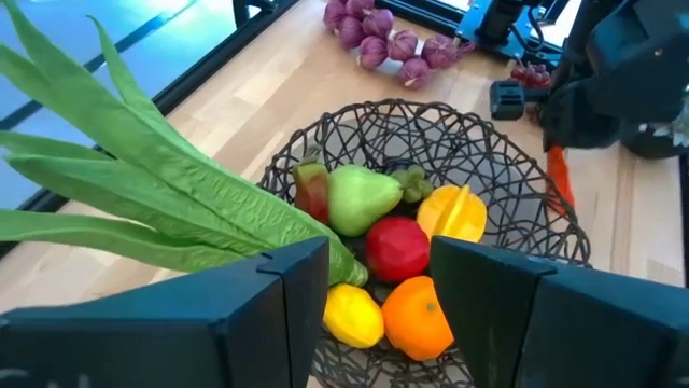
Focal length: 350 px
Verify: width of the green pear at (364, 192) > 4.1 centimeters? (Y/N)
Y

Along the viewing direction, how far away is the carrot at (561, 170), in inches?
17.1

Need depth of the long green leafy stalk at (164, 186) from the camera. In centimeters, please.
17.1

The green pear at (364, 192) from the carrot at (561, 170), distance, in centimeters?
26.3

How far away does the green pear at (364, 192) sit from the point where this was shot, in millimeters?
365

